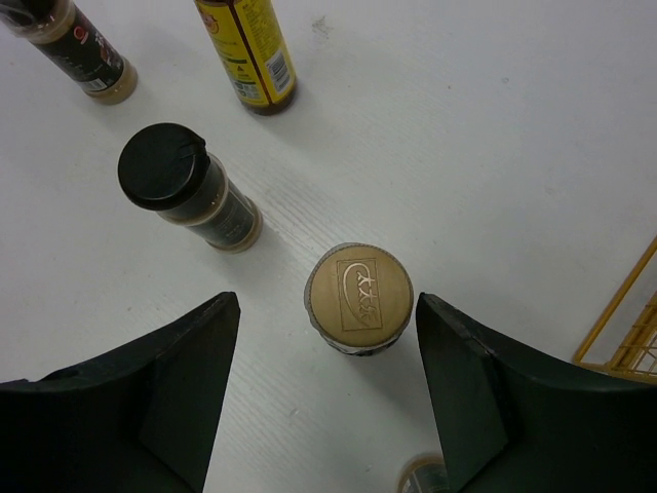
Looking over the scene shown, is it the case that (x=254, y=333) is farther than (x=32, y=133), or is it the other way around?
(x=32, y=133)

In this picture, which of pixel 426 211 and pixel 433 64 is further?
pixel 433 64

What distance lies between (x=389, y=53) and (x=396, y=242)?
0.461ft

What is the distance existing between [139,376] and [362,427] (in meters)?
0.192

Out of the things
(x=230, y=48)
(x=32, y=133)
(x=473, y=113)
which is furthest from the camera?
(x=32, y=133)

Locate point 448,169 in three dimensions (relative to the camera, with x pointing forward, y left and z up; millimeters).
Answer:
(269, -82, 50)

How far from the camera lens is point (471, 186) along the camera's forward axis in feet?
0.869

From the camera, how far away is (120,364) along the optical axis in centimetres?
8.2

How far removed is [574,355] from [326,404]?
0.150 meters

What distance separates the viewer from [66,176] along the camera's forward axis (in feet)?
0.961

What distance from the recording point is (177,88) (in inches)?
11.84

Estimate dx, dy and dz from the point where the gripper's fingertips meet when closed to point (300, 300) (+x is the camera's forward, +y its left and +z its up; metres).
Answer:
(0.110, 0.016, -0.015)

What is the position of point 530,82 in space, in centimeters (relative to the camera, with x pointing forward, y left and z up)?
(27.7, -14.2, 11.2)

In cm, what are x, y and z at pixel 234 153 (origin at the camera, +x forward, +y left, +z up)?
(28.5, 6.4, 6.4)

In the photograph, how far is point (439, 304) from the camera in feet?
0.417

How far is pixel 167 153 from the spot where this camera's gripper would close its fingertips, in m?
0.093

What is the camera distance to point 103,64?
0.899 feet

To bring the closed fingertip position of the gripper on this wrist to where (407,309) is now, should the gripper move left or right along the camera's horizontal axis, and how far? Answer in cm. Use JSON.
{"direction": "right", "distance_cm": 2.2}

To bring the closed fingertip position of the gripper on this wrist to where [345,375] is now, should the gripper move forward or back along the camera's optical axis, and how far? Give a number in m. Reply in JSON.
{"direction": "forward", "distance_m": 0.097}

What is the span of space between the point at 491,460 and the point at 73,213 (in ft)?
0.996

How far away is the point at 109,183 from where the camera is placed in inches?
11.36

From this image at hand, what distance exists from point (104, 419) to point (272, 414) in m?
0.197

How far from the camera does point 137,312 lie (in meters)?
0.266

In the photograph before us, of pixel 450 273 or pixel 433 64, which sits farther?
pixel 433 64

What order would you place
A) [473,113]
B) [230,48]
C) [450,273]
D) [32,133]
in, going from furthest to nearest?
[32,133] → [473,113] → [450,273] → [230,48]

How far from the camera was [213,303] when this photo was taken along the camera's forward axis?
0.131 m

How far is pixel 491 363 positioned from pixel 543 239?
0.666 feet
